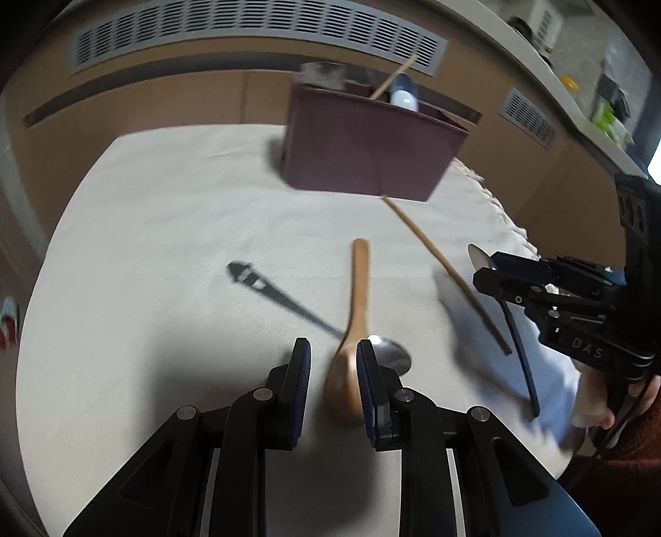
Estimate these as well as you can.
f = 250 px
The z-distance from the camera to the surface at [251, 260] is 176 millimeters.
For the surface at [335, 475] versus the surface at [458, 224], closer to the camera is the surface at [335, 475].
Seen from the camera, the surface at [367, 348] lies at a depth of 110 millimeters.
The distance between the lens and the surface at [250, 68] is 250 millimeters.
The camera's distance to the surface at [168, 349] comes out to 125 millimeters.
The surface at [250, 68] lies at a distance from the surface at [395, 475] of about 456 millimeters.
